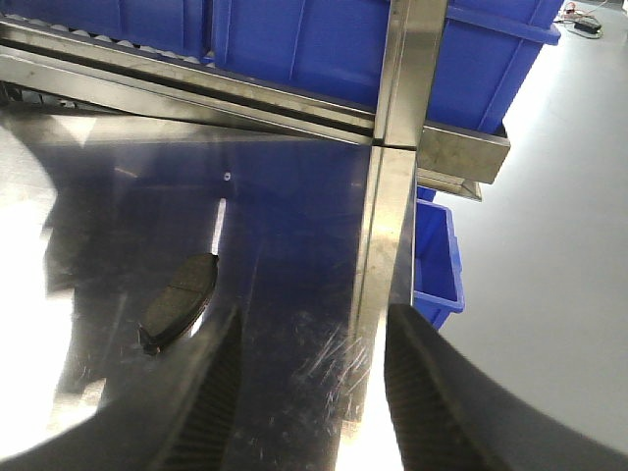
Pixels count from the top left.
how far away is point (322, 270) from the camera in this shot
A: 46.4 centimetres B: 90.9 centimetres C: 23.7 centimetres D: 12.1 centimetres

A

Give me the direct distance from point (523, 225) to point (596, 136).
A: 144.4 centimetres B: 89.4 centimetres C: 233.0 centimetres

B

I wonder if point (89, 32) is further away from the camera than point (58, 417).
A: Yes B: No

A

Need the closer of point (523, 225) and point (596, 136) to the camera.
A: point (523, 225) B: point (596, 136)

A

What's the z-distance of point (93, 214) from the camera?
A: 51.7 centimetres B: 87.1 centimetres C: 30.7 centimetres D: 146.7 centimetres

A

